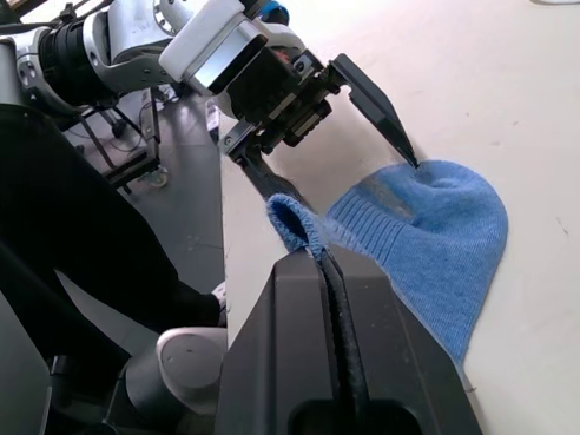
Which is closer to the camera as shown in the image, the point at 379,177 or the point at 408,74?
the point at 379,177

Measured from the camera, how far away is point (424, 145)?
0.881ft

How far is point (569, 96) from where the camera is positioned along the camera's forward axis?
24.4cm

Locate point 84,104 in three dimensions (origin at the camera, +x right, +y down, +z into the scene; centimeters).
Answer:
(-16.1, -8.8, 35.5)

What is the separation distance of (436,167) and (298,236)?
6.45 inches

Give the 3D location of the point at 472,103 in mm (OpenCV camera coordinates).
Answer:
(109, -68, 275)

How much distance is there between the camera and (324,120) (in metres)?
0.333

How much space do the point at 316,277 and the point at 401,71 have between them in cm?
29.0

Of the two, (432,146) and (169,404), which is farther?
(169,404)

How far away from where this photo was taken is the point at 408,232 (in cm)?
22.4

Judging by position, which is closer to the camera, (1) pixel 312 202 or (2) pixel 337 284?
(2) pixel 337 284

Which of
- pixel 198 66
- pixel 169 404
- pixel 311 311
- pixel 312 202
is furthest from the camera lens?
pixel 169 404

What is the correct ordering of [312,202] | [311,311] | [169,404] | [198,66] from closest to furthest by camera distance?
[311,311] → [198,66] → [312,202] → [169,404]

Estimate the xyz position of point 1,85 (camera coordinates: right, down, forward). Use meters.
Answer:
(-0.214, -0.098, 0.333)

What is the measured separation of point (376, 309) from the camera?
0.069 m

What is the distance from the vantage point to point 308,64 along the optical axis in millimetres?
249

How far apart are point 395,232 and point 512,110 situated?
103 mm

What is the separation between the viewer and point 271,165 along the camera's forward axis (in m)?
0.324

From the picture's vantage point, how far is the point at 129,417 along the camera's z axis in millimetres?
361

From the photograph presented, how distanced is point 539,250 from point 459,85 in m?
0.137

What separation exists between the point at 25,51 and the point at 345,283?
1.172 feet

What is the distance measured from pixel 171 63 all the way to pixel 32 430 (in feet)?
0.630

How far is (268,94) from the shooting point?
249 mm
